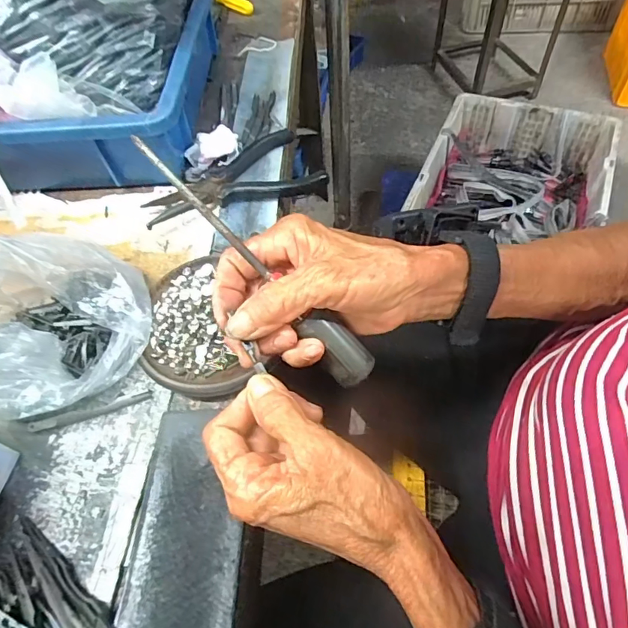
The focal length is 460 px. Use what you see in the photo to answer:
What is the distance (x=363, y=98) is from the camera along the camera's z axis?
1583 millimetres

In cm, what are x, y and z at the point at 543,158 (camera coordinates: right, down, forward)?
(53.8, -36.5, 108.3)

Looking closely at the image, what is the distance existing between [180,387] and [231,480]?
0.100 meters

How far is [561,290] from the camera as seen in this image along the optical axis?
29.5cm

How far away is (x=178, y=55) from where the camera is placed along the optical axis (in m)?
0.414

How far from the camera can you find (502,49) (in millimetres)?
1568

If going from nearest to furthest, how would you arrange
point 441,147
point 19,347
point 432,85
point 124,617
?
point 124,617 < point 19,347 < point 441,147 < point 432,85

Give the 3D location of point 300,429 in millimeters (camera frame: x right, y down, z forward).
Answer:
(-6, 52, 211)

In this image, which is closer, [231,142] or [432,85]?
[231,142]

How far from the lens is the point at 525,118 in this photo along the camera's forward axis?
106.6cm

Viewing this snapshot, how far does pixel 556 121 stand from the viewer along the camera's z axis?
1.032 meters

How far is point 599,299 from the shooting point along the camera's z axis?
0.305 meters

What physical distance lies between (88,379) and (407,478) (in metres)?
0.303

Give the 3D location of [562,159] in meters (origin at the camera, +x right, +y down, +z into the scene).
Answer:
(0.577, -0.359, 1.073)

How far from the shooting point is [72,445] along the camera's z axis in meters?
0.293

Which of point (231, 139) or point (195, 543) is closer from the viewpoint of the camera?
point (195, 543)

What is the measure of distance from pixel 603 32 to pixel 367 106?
936 mm

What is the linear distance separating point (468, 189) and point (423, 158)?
1.345 ft

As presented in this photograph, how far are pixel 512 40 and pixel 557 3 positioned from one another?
0.579ft

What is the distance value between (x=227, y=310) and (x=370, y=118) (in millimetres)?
1431

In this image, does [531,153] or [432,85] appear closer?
[531,153]

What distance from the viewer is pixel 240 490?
206mm

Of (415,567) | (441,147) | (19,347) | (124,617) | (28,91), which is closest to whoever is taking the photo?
(415,567)
